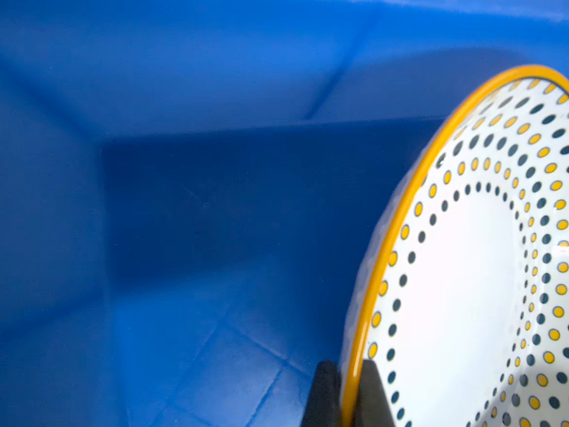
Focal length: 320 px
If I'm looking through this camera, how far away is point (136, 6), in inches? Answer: 3
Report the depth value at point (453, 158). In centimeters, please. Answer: 13
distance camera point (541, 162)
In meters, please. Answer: 0.15
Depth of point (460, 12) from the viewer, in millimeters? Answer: 91
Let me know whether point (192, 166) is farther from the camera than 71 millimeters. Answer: yes
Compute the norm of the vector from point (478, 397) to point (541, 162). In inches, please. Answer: 5
